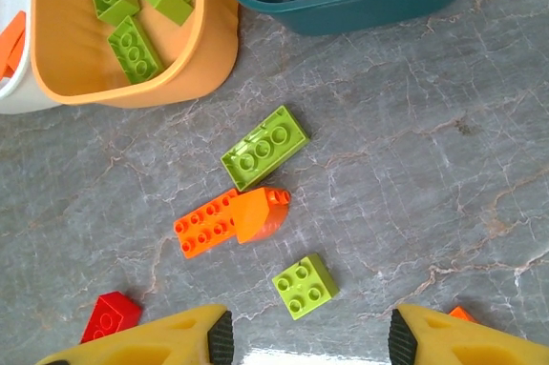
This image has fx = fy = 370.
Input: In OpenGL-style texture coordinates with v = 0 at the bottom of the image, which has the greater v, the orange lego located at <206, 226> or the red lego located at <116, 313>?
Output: The orange lego.
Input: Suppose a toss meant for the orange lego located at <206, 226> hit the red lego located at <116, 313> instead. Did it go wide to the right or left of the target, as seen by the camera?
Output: Left.
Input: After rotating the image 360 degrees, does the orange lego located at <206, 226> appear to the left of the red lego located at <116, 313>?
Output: No.
